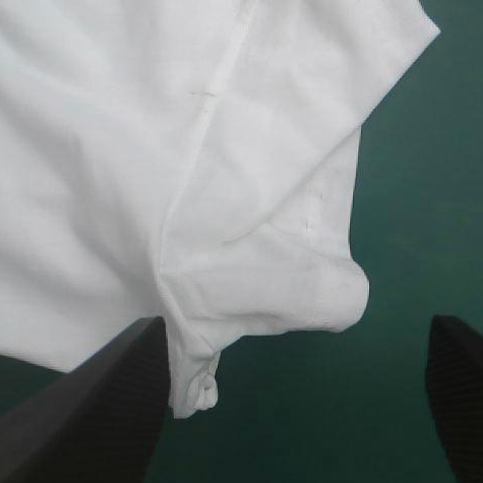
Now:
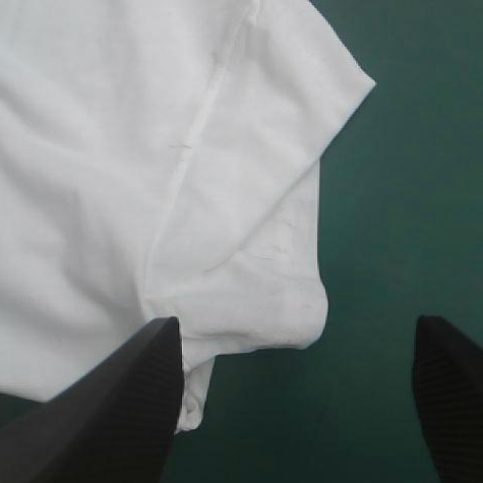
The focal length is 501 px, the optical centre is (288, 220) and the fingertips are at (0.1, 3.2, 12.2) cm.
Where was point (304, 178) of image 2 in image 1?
[345, 141]
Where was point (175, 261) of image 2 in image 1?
[195, 231]
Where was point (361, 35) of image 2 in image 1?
out of view
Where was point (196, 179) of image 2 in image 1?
[221, 135]
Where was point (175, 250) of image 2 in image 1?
[195, 218]
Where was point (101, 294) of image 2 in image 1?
[112, 260]
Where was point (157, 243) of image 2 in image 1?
[173, 208]
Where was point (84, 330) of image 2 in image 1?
[96, 297]
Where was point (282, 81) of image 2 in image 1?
[328, 21]
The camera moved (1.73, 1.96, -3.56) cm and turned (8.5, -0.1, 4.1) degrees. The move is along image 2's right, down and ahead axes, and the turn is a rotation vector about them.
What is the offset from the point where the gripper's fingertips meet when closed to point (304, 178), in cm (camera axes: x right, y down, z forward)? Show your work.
Same point in image 1: (345, 141)
Lens distortion: small
With the camera's turn undone = (345, 141) rotated by (-8.5, 0.1, -4.1) degrees = (342, 212)
Parallax in x = 342 - 304 = 38 px
Pixels from centre = 342 - 288 = 54 px
Depth = (focal length × move right - pixels from centre × move ahead) / parallax = (501 × 1.73 - 54 × (-3.56)) / 38 = (866.73 - (-192.24)) / 38 = 1058.97 / 38 = 27.9 cm
Right of the camera = (x - centre x) × depth / focal length = (304 - 288) × 27.9 / 501 = 0.9 cm
Down from the camera = (y - centre y) × depth / focal length = (178 - 220) × 27.9 / 501 = -2.3 cm
From the fingertips = (right, down, depth) - fingertips = (0.9, -2.3, 27.9) - (0.1, 3.2, 12.2) = (0.8, -5.5, 15.7) cm
Would closing now pinch that exact spot? no
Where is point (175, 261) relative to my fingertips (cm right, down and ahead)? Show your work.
Same point in image 1: (195, 231)
Lens distortion: small
With the camera's turn undone = (195, 231) rotated by (-8.5, 0.1, -4.1) degrees = (198, 313)
Parallax in y = 313 - 261 = 52 px
Pixels from centre = 313 - 220 = 93 px
Depth = (focal length × move down - pixels from centre × move ahead) / parallax = (501 × 1.96 - 93 × (-3.56)) / 52 = (981.96 - (-331.08)) / 52 = 1313.04 / 52 = 25.3 cm
Right of the camera = (x - centre x) × depth / focal length = (175 - 288) × 25.3 / 501 = -5.7 cm
Down from the camera = (y - centre y) × depth / focal length = (261 - 220) × 25.3 / 501 = 2.1 cm
From the fingertips = (right, down, depth) - fingertips = (-5.7, 2.1, 25.3) - (0.1, 3.2, 12.2) = (-5.8, -1.1, 13.1) cm
Would closing now pinch that exact spot? no
